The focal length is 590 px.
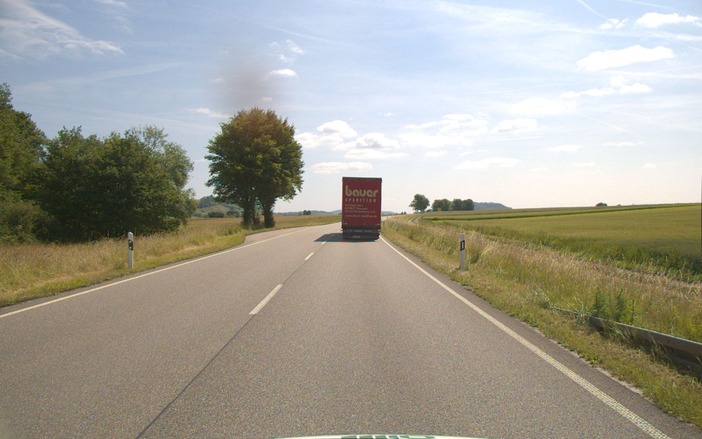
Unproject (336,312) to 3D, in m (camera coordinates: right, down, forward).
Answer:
(-0.34, 1.50, 9.59)

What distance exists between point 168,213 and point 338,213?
97.9 feet

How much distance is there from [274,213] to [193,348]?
66.4 meters

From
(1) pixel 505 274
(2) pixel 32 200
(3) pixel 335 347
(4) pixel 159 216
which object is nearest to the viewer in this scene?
(3) pixel 335 347

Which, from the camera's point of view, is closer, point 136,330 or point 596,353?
point 596,353

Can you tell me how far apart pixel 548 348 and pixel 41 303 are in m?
8.69

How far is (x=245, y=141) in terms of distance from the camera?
6451 centimetres

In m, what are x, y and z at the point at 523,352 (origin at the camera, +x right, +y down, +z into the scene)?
(1.95, 1.52, 6.90)

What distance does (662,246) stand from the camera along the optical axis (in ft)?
87.4

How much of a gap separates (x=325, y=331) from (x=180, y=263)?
1229cm

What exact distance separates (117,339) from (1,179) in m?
59.6

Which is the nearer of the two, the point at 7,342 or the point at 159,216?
the point at 7,342

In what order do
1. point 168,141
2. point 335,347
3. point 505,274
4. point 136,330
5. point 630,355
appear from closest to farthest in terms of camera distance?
point 630,355
point 335,347
point 136,330
point 505,274
point 168,141

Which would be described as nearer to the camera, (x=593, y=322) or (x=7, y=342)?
(x=7, y=342)

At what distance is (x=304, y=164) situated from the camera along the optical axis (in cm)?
7155

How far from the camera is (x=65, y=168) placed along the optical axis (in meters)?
62.5

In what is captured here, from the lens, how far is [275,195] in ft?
230

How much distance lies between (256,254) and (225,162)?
131 feet

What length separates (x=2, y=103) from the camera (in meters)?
79.5

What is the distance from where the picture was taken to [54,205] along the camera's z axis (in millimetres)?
60230

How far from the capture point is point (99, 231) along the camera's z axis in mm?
62136

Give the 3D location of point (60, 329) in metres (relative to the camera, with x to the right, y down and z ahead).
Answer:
(-4.01, 1.46, 7.99)

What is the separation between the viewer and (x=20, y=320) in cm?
888
